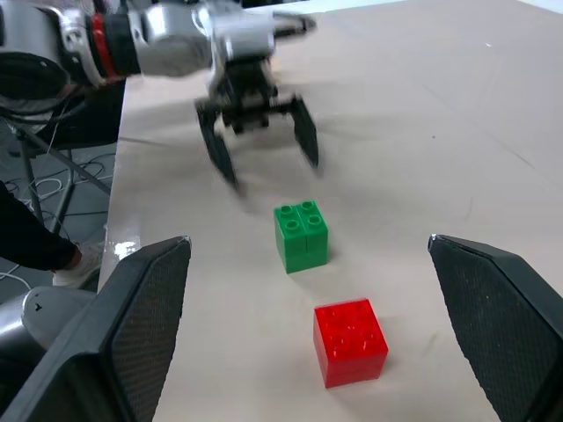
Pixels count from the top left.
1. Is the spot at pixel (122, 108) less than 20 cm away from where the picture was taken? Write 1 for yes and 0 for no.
0
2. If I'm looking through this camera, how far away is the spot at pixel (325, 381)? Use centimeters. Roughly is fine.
The camera is 19 cm from the spot at pixel (325, 381).
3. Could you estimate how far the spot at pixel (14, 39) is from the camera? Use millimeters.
It's about 273 mm away.
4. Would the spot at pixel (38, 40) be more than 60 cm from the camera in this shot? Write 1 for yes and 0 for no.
0
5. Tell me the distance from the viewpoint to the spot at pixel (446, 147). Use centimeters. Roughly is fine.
Maybe 34 cm.
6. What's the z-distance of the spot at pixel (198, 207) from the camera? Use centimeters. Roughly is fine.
It's 30 cm away.
